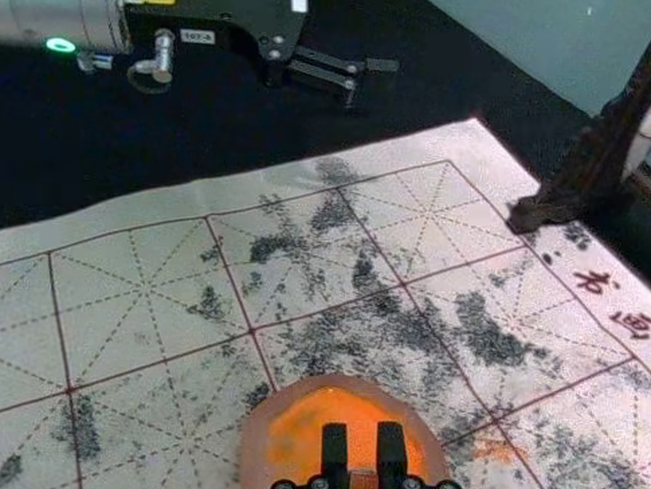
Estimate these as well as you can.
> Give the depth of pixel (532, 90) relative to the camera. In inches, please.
Relative to the camera, pixel (532, 90) sits at a depth of 19.8 inches.
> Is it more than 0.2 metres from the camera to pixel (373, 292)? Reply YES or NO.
YES.
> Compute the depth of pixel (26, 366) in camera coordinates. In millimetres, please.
Along the camera's viewing axis, pixel (26, 366) is 278 millimetres out.
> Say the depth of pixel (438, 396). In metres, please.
Seen from the camera, pixel (438, 396) lies at a depth of 0.276 metres.
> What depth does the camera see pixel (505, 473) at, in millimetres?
From the viewpoint of this photo, pixel (505, 473) is 247 millimetres away.
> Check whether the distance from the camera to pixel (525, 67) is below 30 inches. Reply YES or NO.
YES.
